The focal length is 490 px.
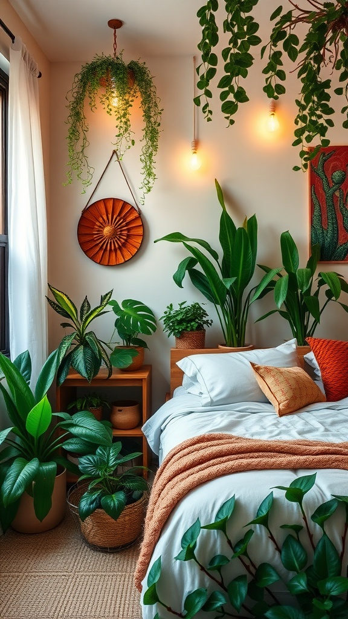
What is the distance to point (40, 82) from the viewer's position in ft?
10.6

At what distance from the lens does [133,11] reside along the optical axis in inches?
111

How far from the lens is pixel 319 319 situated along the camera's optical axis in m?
3.07

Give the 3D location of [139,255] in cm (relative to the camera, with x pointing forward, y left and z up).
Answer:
(344, 24, 38)

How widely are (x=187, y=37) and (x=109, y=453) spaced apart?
259 cm

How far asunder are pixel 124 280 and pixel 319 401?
5.10 ft

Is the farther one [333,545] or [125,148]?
[125,148]

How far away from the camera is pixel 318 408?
255 cm

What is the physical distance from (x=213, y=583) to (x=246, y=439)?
59 cm

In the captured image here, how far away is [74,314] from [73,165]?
3.72 ft

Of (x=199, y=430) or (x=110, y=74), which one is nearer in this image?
(x=199, y=430)

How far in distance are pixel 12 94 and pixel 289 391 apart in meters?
2.14

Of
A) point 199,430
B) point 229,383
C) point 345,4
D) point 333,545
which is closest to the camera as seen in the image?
point 345,4

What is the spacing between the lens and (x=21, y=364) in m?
2.57

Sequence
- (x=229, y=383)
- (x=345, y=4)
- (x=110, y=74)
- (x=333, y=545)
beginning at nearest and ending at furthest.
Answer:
(x=345, y=4)
(x=333, y=545)
(x=229, y=383)
(x=110, y=74)

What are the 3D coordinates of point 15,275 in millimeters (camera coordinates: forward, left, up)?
(2693, 873, 188)

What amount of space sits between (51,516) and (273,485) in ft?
4.58

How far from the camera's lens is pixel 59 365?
108 inches

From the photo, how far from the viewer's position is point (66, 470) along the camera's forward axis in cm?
294

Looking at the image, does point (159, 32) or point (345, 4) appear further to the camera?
point (159, 32)

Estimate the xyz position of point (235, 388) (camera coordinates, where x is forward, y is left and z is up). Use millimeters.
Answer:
(2615, -328, -424)

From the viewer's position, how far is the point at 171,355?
3156 mm

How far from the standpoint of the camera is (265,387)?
2600mm
